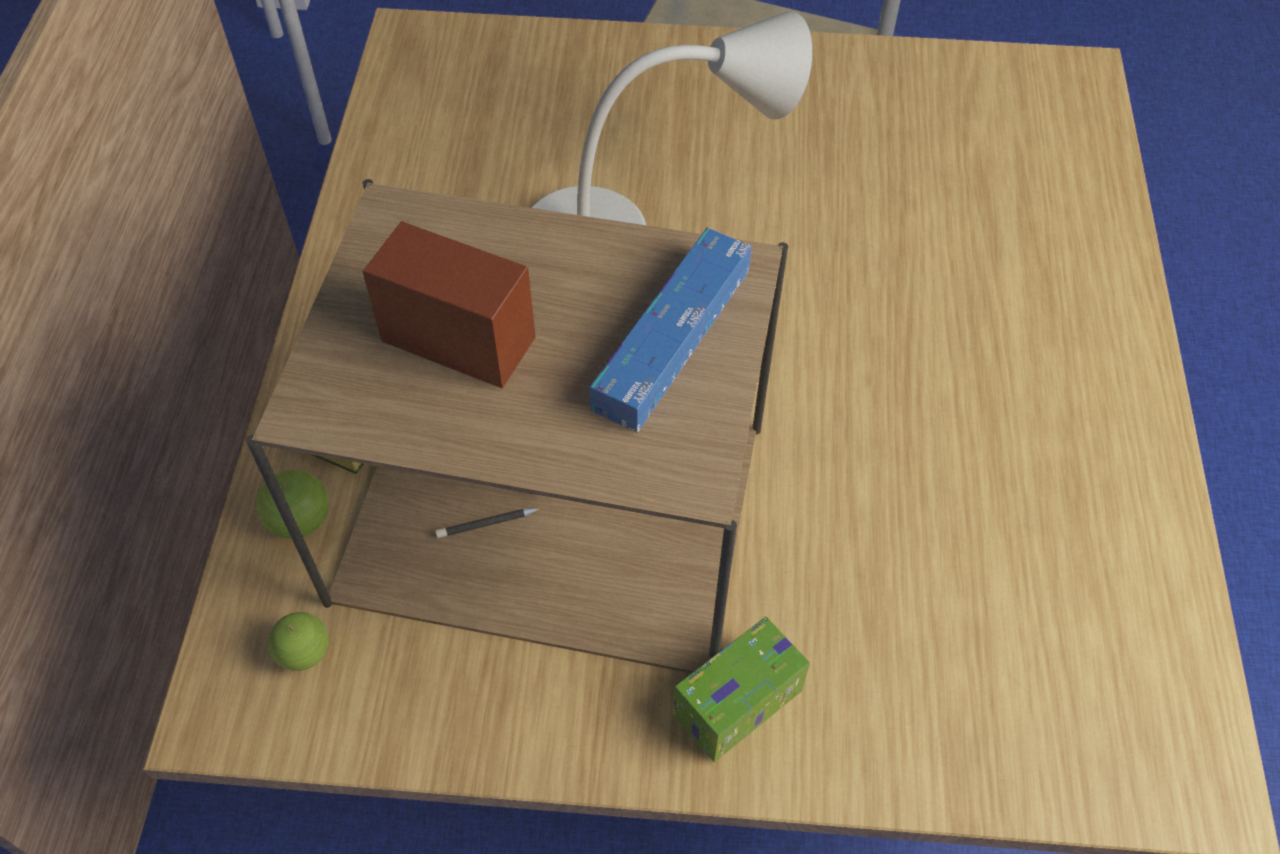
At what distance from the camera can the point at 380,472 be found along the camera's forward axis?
1.43 m

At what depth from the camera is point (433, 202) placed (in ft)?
4.06

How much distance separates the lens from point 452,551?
54.17 inches

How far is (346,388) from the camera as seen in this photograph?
3.651 ft

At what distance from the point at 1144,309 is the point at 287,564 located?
108.2 cm

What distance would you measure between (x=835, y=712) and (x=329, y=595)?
21.43 inches

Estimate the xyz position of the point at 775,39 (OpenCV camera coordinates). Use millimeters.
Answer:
(155, -444, 1437)

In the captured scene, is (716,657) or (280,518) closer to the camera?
(716,657)

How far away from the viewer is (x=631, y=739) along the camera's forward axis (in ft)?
4.15

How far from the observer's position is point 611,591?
1.35m

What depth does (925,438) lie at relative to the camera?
1469 millimetres

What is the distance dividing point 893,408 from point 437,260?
0.65m

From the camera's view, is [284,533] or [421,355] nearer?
[421,355]

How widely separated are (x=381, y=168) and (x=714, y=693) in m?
0.90

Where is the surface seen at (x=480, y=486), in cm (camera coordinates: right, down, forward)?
(-18.1, 6.7, 142.2)

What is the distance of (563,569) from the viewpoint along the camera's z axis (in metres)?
1.36

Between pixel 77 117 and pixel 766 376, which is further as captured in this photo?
pixel 77 117
